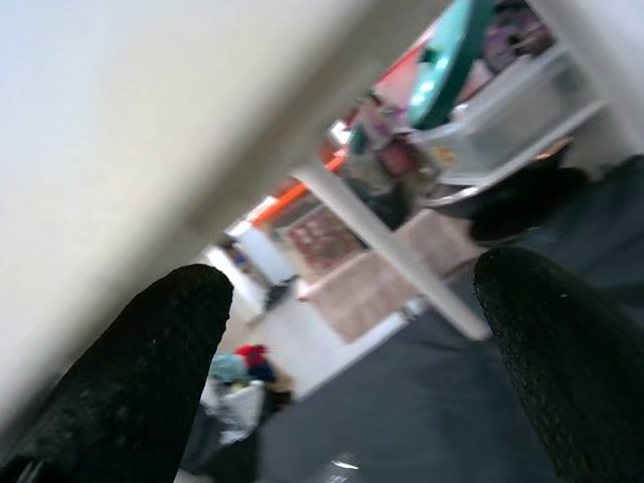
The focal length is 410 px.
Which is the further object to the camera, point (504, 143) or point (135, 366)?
point (504, 143)

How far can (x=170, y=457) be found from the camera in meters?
0.072

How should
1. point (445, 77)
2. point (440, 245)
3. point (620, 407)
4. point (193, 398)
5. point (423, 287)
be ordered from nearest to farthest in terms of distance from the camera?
point (620, 407), point (193, 398), point (423, 287), point (445, 77), point (440, 245)

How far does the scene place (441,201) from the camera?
34.31 inches

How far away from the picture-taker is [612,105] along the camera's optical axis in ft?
2.406

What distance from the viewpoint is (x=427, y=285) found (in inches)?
20.38

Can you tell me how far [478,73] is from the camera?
774 millimetres

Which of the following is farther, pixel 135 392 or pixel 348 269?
pixel 348 269

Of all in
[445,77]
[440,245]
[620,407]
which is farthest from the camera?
[440,245]

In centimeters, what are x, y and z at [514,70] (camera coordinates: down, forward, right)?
(-31.6, 76.2, 34.8)

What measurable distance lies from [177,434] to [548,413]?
67 mm

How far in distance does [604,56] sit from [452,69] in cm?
24.4

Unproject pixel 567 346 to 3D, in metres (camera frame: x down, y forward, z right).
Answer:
(0.017, 0.068, 0.039)

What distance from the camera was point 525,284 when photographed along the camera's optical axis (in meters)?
0.081

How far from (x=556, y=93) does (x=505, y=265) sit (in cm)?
82.0

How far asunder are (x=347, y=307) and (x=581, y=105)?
0.736 meters

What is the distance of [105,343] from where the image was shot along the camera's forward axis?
0.218ft

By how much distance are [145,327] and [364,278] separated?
3.620 ft

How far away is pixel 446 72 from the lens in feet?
2.472

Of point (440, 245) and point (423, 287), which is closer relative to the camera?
point (423, 287)

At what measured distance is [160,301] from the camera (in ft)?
0.250

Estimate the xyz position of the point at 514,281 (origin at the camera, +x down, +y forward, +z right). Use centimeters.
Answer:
(0.8, 8.4, 3.8)

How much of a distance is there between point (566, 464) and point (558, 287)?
3.0 centimetres
